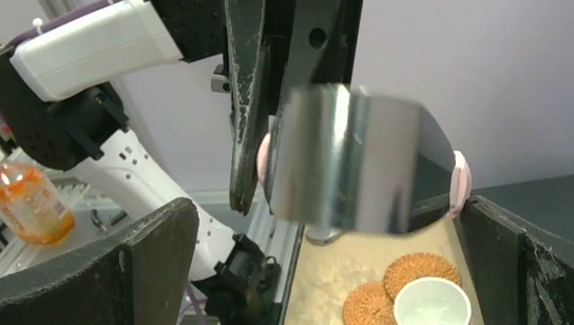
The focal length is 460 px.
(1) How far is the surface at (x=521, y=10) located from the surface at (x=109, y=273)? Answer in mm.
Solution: approximately 662 mm
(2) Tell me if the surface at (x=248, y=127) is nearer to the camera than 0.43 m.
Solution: yes
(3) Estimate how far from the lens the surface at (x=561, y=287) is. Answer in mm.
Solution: approximately 81 mm
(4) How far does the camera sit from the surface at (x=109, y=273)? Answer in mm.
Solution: approximately 95 mm
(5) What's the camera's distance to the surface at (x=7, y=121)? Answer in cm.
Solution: approximately 47.1 cm
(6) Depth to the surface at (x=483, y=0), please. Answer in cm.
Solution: approximately 60.2 cm
